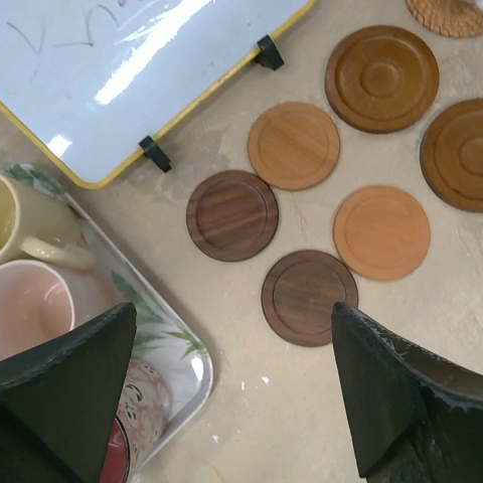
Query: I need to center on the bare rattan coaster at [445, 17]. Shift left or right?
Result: right
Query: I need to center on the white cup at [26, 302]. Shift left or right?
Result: left
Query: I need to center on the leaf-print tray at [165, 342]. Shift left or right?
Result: left
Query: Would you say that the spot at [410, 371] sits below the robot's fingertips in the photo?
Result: yes
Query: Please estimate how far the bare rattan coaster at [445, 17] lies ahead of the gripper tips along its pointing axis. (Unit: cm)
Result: about 34.7 cm
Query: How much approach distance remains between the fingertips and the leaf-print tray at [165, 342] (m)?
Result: about 0.101 m
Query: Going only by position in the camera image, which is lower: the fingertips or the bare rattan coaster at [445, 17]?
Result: the fingertips
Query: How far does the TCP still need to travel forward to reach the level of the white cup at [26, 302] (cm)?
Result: about 11.5 cm
